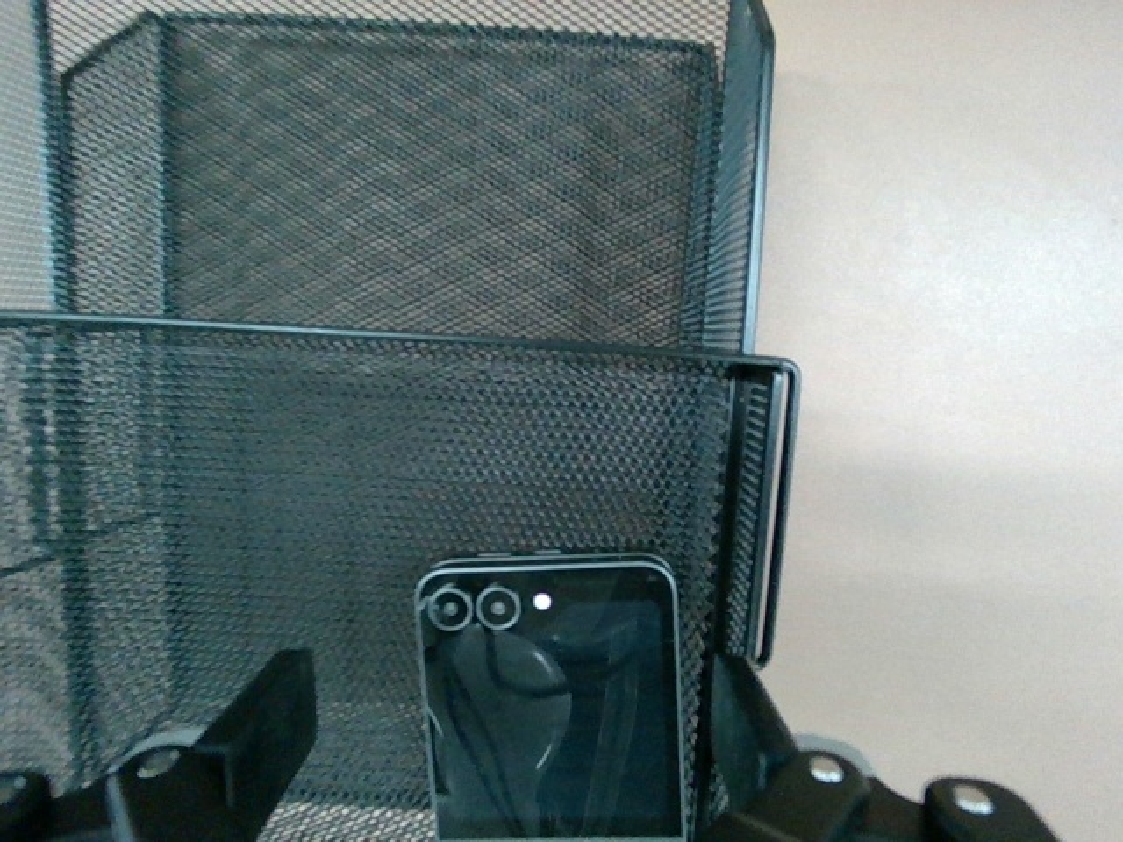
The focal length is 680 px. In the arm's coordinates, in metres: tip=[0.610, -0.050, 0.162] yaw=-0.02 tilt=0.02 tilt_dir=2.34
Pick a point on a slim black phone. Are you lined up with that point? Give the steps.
Slim black phone: pixel (548, 649)
Going straight down, the gripper lands at: (526, 635)
Offset right in the image ≈ 0.006 m
Offset up in the image ≈ -0.005 m
Image right, in the arm's axes = (cos(yaw), sin(yaw)) = (cos(-0.02), sin(-0.02)) = (1.000, -0.020)
Image up, in the arm's axes = (-sin(yaw), cos(yaw)) = (0.020, 1.000)
Move = offset right × image right + offset up × image up = 0.006 × (1.000, -0.020) + (-0.005) × (0.020, 1.000) = (0.006, -0.005) m
Goal = tip + move = (0.610, -0.050) + (0.006, -0.005) = (0.616, -0.055) m
Length of the move = √(0.006² + (-0.005)²) = 0.008 m
Lined up (within 0.02 m)? 0.008 < 0.02, so yes
